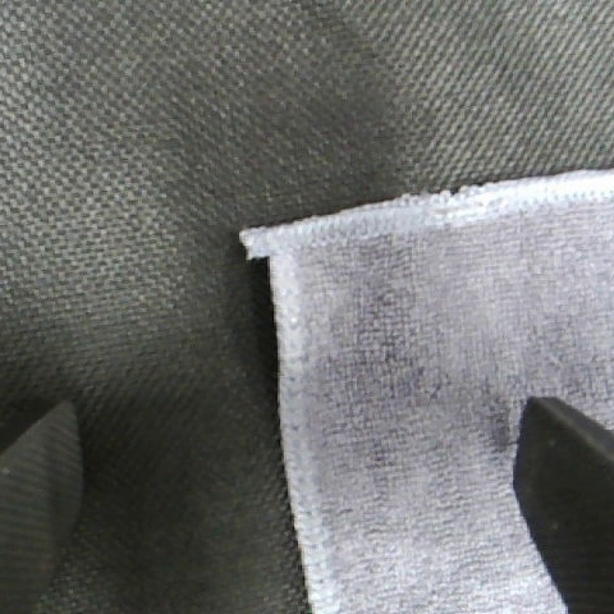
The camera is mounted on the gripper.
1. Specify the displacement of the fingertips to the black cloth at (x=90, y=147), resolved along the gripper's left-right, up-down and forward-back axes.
4.0 centimeters left / 5.3 centimeters up / 2.4 centimeters forward.
